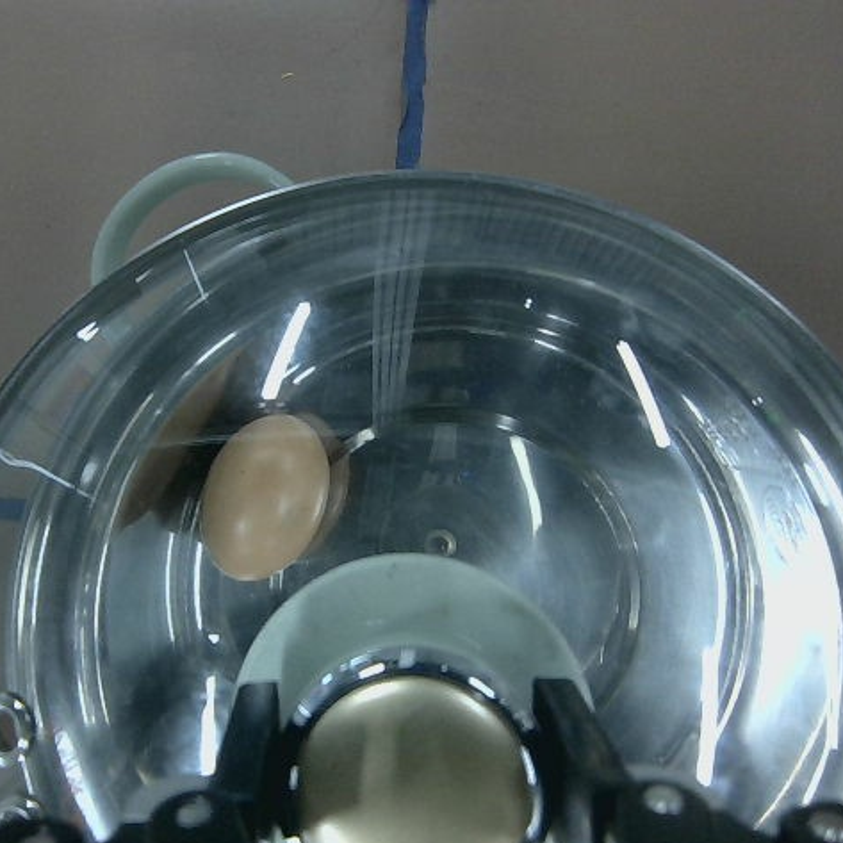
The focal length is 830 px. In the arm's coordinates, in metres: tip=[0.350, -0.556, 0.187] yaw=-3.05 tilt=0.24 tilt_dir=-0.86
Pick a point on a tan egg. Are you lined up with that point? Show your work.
Tan egg: at (270, 480)
Going straight down, the gripper lands at: (403, 726)
Gap right in the image ≈ -0.052 m
Gap up in the image ≈ 0.050 m
Image right, in the arm's axes = (cos(yaw), sin(yaw)) = (cos(-3.05), sin(-3.05)) = (-0.996, -0.091)
Image up, in the arm's axes = (-sin(yaw), cos(yaw)) = (0.091, -0.996)
Move = gap right × image right + gap up × image up = -0.052 × (-0.996, -0.091) + 0.050 × (0.091, -0.996) = (0.056, -0.045) m
Goal = tip + move = (0.350, -0.556) + (0.056, -0.045) = (0.406, -0.601) m
Length of the move = √(0.056² + (-0.045)²) = 0.072 m
Lined up (within 0.02 m)? 0.072 ≥ 0.02, so no
